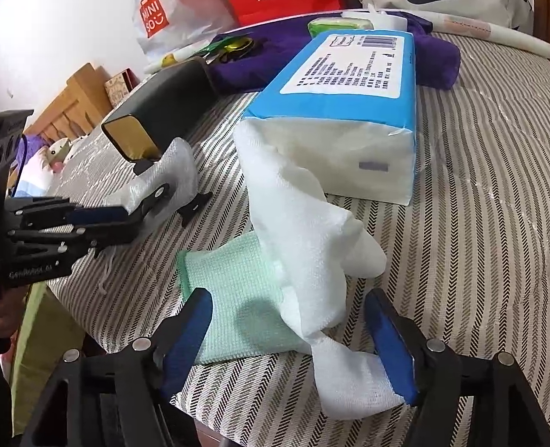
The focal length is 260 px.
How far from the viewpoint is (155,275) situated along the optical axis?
166 millimetres

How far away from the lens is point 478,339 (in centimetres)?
8.6

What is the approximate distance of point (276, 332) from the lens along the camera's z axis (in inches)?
4.73

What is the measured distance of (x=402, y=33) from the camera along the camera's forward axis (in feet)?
0.51

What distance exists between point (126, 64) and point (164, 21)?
469 mm

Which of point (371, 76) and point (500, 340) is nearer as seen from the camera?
point (500, 340)

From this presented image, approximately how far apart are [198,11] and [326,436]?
66.8cm

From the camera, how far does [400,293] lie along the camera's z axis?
0.11 meters

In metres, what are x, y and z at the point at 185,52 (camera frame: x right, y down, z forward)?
(-0.205, -0.381, 0.468)

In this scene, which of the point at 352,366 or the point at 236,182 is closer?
the point at 352,366

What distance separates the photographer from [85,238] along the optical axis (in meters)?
0.15

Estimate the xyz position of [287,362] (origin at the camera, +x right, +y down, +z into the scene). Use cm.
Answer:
(0.5, 6.6, 11.2)

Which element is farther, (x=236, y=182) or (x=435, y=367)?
(x=236, y=182)

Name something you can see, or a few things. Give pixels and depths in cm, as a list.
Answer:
- folded mint-green cloth [237,300]: 13.6 cm
- blue tissue pack [351,75]: 12.3 cm
- white cloth [305,241]: 8.8 cm

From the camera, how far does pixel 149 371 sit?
62 millimetres

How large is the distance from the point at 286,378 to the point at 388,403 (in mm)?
49

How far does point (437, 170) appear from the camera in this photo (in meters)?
0.14

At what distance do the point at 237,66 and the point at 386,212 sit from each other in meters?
0.23
